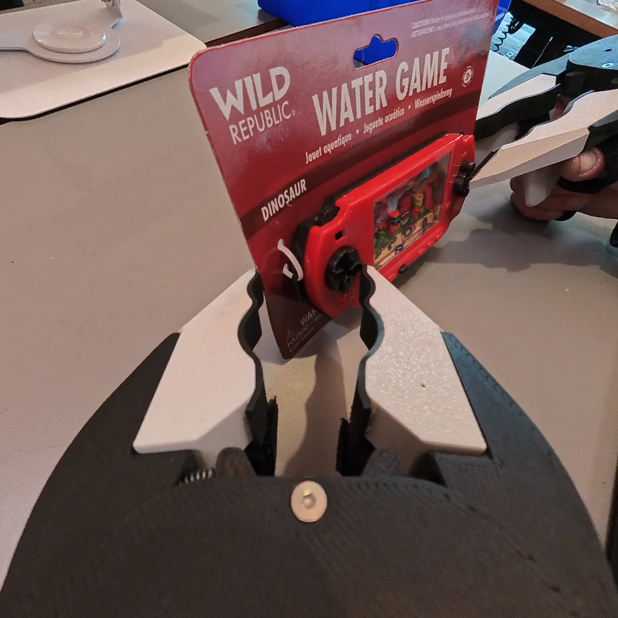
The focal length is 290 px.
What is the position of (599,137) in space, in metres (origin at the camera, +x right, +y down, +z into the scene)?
(0.170, -0.101, 0.166)

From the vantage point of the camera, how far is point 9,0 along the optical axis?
0.833 m

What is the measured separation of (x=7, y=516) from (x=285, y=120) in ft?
0.672

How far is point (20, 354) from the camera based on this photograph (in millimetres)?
162

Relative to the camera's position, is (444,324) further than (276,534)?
Yes

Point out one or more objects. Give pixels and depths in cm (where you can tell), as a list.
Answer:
- red card pack (339, 121): 11.9 cm
- stand (69, 50): 27.2 cm
- grey table (95, 234): 20.2 cm
- red handheld water game (396, 222)

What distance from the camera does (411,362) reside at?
0.081 meters

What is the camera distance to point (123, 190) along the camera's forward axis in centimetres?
22.2

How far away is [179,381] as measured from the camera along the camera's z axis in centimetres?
7.6

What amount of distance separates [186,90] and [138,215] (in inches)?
6.74

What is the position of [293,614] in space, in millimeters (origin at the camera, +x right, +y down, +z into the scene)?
(-2, 40, 40)

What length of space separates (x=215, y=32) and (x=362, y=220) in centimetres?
39.6

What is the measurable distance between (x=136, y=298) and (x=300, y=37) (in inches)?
6.45

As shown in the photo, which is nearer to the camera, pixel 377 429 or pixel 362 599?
pixel 362 599

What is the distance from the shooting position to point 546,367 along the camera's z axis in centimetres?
20.8

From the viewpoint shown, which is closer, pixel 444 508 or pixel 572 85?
pixel 444 508

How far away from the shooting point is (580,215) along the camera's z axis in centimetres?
29.3

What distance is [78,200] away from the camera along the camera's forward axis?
8.34 inches
